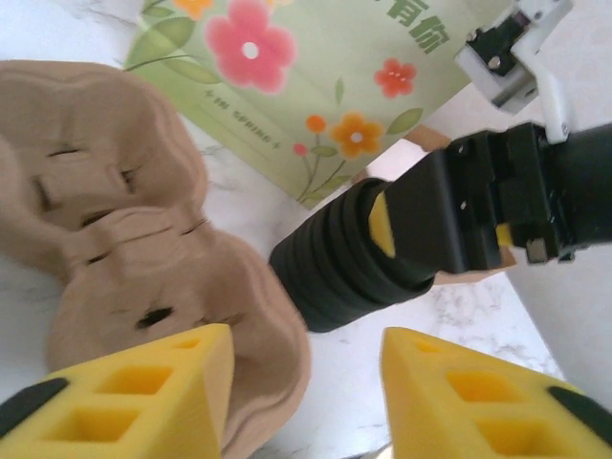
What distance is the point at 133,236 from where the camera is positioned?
174mm

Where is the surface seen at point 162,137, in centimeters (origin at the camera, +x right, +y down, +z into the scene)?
(-8.4, -5.3, 22.0)

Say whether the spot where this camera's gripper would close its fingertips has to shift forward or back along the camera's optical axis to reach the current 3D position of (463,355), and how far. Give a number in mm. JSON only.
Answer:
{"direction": "back", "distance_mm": 20}

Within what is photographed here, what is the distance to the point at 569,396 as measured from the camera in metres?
0.061

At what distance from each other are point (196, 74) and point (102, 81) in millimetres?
112

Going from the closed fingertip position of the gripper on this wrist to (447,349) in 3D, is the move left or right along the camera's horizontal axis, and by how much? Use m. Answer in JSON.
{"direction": "right", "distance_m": 0.029}

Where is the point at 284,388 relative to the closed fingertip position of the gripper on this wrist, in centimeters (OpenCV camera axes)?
(-1.1, 5.0, 9.0)

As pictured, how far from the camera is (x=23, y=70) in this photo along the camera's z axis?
6.99 inches

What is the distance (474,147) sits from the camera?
0.546ft

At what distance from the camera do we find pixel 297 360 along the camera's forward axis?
19.3cm

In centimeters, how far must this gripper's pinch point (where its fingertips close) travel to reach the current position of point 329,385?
22.0

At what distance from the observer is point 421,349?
0.079 meters

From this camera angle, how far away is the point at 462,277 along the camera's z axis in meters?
0.459

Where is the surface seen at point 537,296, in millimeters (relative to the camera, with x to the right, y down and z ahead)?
(390, 116, 621)

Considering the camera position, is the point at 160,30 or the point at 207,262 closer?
the point at 207,262

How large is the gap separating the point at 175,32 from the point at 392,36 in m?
0.164

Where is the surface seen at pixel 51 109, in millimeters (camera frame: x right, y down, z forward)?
(-133, -62, 194)

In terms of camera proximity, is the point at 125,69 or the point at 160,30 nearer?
the point at 160,30

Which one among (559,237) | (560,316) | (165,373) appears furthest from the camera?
(560,316)

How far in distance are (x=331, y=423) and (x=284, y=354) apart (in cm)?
11.9

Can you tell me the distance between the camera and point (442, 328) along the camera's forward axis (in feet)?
1.373

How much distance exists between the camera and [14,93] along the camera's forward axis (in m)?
0.177

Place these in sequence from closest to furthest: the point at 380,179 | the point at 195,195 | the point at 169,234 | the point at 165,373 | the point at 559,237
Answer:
the point at 165,373
the point at 559,237
the point at 169,234
the point at 195,195
the point at 380,179

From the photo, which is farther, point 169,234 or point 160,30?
point 160,30

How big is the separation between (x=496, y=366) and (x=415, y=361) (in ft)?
0.049

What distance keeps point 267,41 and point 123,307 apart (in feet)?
0.661

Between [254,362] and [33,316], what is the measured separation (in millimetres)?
122
